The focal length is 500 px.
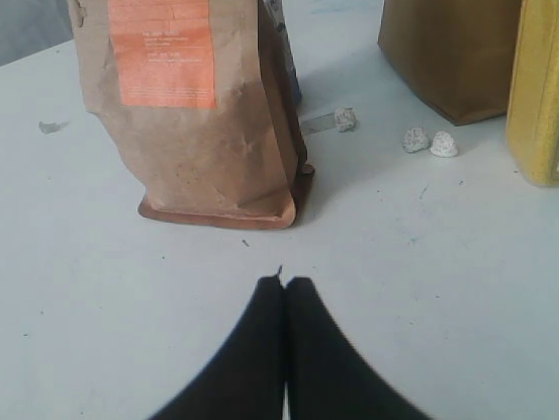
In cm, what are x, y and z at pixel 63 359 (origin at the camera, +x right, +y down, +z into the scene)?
(-12.1, 8.4, 28.8)

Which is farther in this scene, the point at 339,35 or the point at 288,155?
the point at 339,35

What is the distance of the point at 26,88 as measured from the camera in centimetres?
56.7

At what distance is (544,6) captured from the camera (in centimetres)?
25.0

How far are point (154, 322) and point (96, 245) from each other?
0.09m

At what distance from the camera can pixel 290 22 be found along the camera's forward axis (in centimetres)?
56.8

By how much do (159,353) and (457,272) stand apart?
17.0cm

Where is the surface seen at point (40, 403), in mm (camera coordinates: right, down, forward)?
(-125, 101, 270)

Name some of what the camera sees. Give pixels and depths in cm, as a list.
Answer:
- pouch (190,92): 26.9 cm

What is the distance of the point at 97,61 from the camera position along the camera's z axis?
0.27 meters

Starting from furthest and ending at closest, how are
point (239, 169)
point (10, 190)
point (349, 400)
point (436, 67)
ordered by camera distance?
point (10, 190)
point (436, 67)
point (239, 169)
point (349, 400)

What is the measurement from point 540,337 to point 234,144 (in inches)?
7.24

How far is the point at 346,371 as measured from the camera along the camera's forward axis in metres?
0.08

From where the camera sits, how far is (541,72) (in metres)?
0.27

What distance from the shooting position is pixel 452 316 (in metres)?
0.26

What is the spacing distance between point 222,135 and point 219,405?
0.22 meters

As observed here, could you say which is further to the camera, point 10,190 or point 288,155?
point 10,190

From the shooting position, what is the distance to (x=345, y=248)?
308 mm
